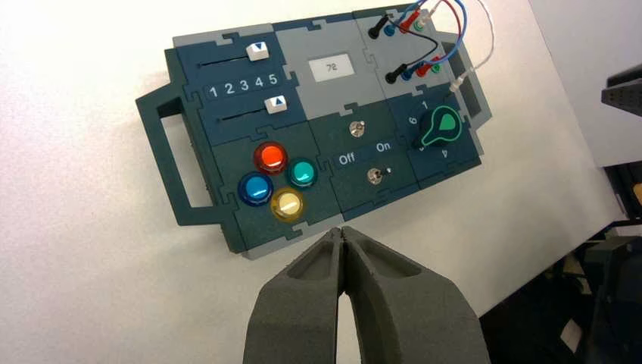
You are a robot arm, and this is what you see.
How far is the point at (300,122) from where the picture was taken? 0.337 m
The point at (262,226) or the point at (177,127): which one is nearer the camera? the point at (262,226)
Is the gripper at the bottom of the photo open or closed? The gripper looks closed, with its fingertips together.
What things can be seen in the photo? A control board with sliders, coloured buttons, switches, a knob, a small display and plugged-in wires lies on a pale table, with dark gripper fingers in front.
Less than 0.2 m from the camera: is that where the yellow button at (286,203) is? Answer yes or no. no
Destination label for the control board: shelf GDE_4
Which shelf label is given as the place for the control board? Shelf GDE_4
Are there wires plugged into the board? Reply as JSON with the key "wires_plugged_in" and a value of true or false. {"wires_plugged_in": true}
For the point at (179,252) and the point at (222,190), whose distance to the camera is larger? the point at (179,252)
